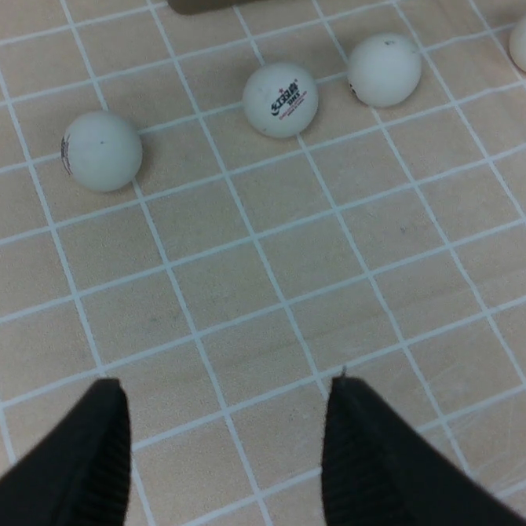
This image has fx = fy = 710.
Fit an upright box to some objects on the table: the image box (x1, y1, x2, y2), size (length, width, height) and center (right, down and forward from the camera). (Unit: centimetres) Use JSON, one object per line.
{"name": "white ping pong ball", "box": [60, 111, 143, 192], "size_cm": [3.7, 3.2, 3.8], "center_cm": [-8.0, -5.0, 35.0]}
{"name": "white ping pong ball", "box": [242, 62, 319, 139], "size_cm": [3.5, 3.1, 4.0], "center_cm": [0.8, -8.2, 37.7]}
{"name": "white ping pong ball", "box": [348, 33, 422, 108], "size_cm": [3.6, 2.8, 4.0], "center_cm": [6.5, -10.1, 39.4]}

